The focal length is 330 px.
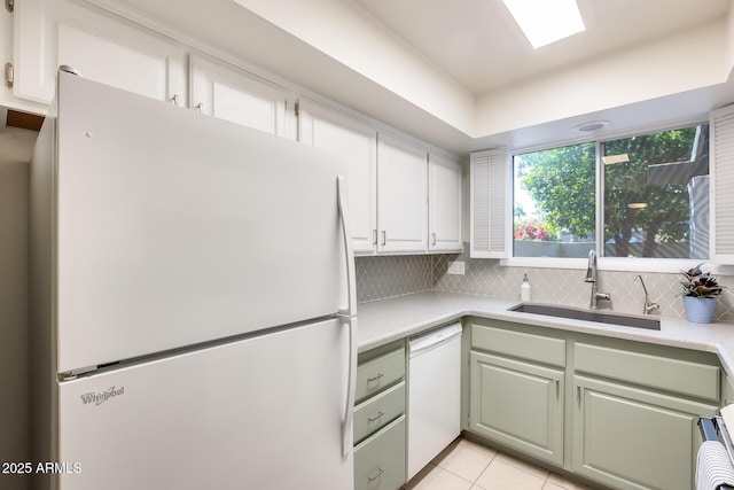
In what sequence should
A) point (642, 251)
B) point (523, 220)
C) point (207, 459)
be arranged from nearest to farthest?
1. point (207, 459)
2. point (642, 251)
3. point (523, 220)

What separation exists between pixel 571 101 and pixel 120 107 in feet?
7.20

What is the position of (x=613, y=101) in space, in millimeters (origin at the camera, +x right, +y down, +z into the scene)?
(1344, -783, 1801)

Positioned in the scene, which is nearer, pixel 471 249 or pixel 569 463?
pixel 569 463

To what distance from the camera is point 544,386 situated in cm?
189

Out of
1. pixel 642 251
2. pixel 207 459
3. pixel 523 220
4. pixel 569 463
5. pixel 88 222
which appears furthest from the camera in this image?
pixel 523 220

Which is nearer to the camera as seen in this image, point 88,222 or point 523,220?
point 88,222

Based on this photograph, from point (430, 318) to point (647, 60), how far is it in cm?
176

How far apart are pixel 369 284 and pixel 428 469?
120cm

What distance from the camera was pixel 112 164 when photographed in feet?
2.14

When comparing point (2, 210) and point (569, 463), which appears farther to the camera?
point (569, 463)

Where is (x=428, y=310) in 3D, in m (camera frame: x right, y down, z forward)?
(0.40, 0.42, 2.13)

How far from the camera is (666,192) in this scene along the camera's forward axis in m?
2.11

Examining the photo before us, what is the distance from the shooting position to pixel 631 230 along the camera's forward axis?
2238 mm

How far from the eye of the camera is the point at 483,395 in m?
2.12

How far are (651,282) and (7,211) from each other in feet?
10.6

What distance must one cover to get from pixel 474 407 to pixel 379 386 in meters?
0.98

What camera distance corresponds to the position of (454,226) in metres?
2.78

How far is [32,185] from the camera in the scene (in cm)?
109

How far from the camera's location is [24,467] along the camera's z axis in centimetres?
106

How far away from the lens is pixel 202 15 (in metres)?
1.14

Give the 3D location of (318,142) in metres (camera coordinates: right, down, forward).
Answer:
(-0.25, -0.52, 1.68)

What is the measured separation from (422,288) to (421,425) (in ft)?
4.33
